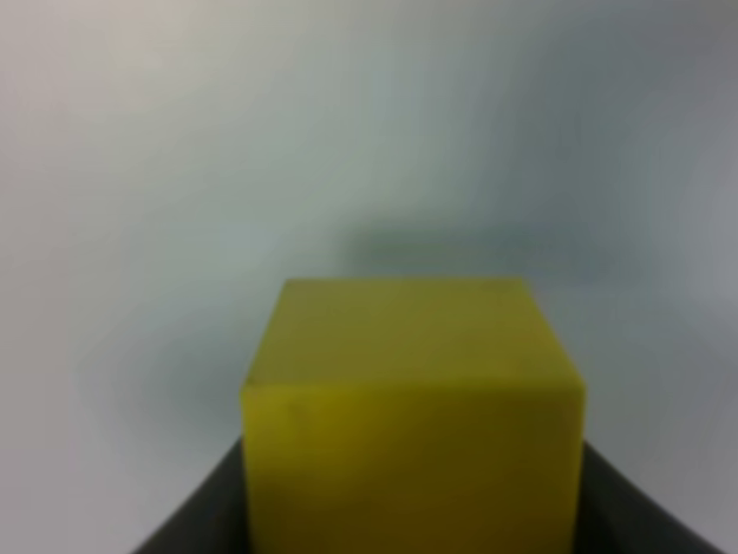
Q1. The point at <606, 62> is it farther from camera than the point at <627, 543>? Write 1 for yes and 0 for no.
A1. 1

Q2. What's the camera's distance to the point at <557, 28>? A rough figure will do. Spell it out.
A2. Fifteen centimetres

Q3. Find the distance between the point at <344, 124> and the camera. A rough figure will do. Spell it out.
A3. Fifteen centimetres

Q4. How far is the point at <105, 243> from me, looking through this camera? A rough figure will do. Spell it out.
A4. Fifteen centimetres

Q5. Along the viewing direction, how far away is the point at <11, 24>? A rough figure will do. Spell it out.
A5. Fourteen centimetres

